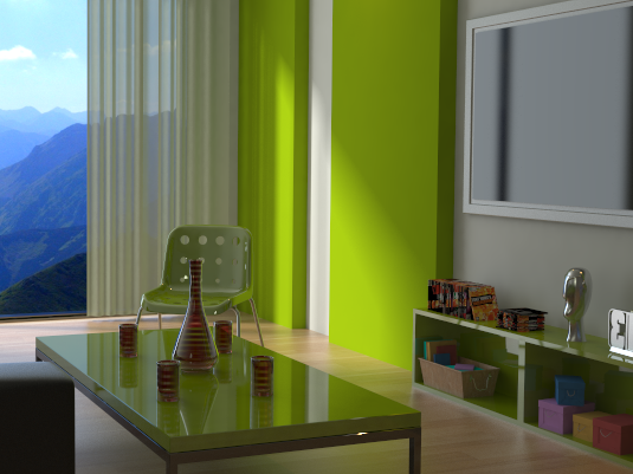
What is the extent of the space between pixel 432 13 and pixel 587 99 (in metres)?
1.14

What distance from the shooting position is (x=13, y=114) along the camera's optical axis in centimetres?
1259

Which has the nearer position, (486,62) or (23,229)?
(486,62)

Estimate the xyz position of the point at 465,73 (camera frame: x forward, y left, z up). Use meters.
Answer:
(5.17, -0.72, 0.79)

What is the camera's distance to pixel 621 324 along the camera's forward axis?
4119 mm

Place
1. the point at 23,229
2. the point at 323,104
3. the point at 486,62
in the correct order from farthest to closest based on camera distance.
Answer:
the point at 23,229, the point at 323,104, the point at 486,62

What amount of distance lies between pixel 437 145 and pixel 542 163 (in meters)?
0.71

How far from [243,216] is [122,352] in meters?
3.52

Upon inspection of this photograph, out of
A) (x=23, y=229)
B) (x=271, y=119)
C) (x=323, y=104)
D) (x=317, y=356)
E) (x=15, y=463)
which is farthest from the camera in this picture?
(x=23, y=229)

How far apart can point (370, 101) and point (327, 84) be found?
2.37 feet

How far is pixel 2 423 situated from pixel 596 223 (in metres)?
2.88

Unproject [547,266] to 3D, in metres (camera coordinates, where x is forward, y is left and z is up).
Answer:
(4.74, -1.01, -0.13)

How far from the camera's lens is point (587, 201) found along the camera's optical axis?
14.6ft

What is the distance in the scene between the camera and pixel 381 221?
576 cm

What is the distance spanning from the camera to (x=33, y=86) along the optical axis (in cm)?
1263

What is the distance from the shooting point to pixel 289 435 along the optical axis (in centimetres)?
303

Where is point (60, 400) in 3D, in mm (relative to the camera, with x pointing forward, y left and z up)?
(2287, 564, -361)

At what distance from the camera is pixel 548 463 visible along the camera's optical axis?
395 centimetres

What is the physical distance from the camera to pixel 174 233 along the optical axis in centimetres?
535

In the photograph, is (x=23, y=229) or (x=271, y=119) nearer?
(x=271, y=119)

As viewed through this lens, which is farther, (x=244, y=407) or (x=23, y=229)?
(x=23, y=229)

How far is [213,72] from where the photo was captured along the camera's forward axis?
23.6 feet

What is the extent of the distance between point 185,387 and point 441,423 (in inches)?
55.8
